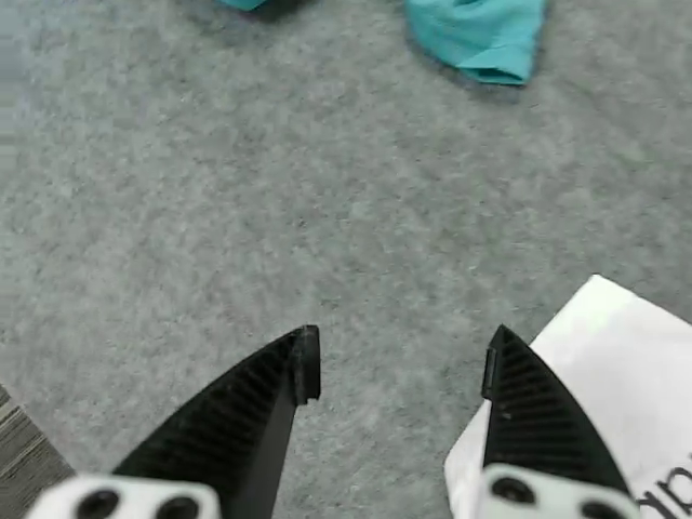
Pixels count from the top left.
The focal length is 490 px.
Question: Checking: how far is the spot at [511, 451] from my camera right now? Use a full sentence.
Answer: The estimated depth of the spot at [511, 451] from the camera is 0.085 metres.

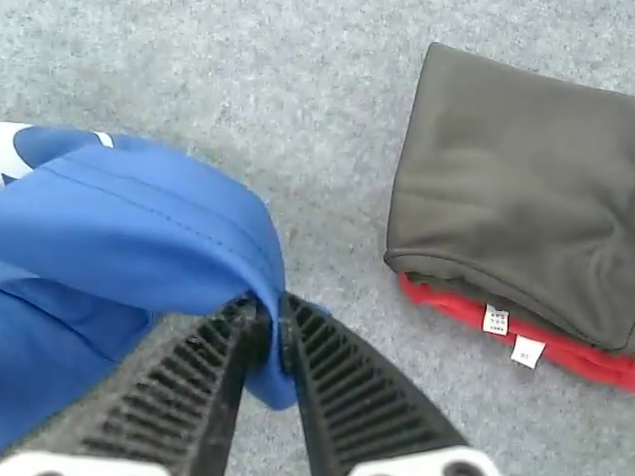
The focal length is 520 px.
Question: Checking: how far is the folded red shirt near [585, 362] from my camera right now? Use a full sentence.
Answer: The estimated depth of the folded red shirt near [585, 362] from the camera is 0.303 metres.

